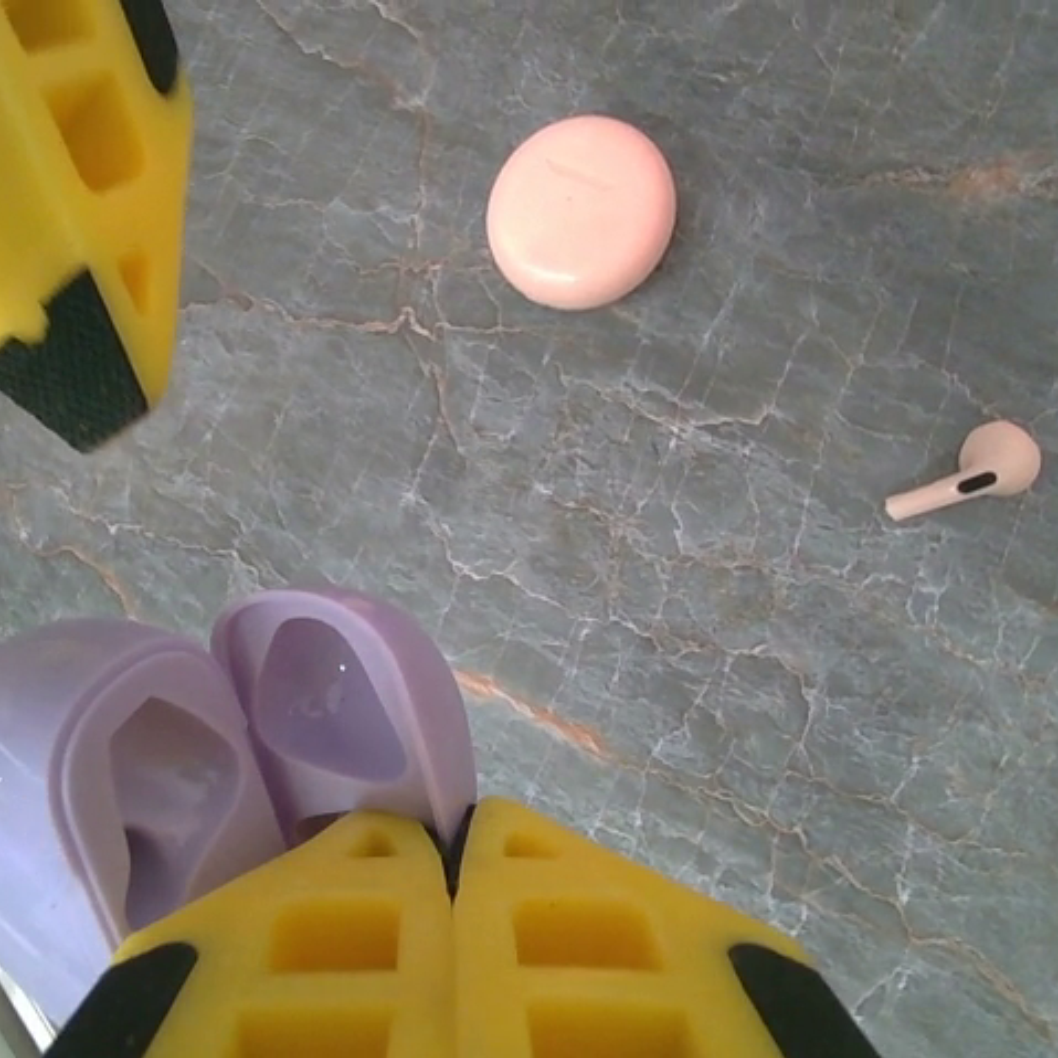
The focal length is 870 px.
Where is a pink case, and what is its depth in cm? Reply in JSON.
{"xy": [582, 210], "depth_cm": 21.7}
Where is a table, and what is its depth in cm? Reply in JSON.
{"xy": [738, 663], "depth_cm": 21.5}
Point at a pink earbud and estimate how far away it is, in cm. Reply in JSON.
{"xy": [970, 471], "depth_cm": 19.0}
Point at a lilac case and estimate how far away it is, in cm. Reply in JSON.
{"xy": [76, 774], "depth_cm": 6.7}
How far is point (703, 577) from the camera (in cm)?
22.0
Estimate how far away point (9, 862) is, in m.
0.07
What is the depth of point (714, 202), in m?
0.23
